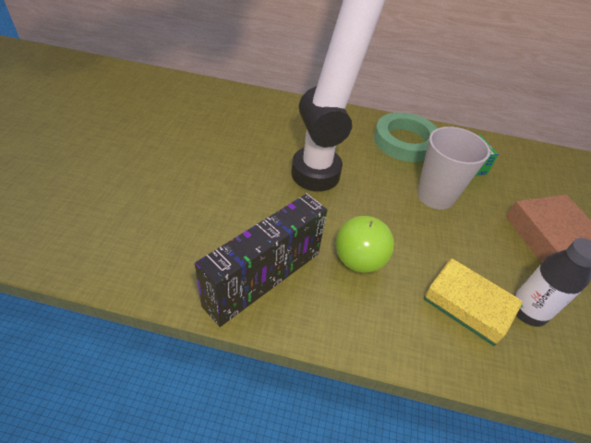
I want the depth gap: how far behind the box seen at [259, 258] is the point at [498, 113]?
Options: 28.0 centimeters | 54.4 centimeters
=> 54.4 centimeters
Of the point at [428, 137] and the sponge seen at [473, 302], which is a longer way from the camera?
Options: the sponge seen at [473, 302] | the point at [428, 137]
=> the point at [428, 137]
Does the point at [235, 330] fall at a range of less than 25 centimeters from the camera?
Options: Yes | No
=> No
What is the distance between the camera and the point at [327, 145]?
Options: 122.5 centimeters | 84.7 centimeters | 58.6 centimeters | 40.6 centimeters
=> 58.6 centimeters
Which is more close to camera, the point at [495, 194] or the point at [546, 230]?
Options: the point at [495, 194] | the point at [546, 230]
=> the point at [546, 230]
What distance is the point at [382, 136] from the camera at?
Options: 118.4 centimeters | 72.2 centimeters
=> 72.2 centimeters
How far from the box seen at [259, 258] is the sponge seen at [473, 302]?
Options: 125.8 centimeters | 26.3 centimeters | 57.5 centimeters | 12.0 centimeters
=> 26.3 centimeters
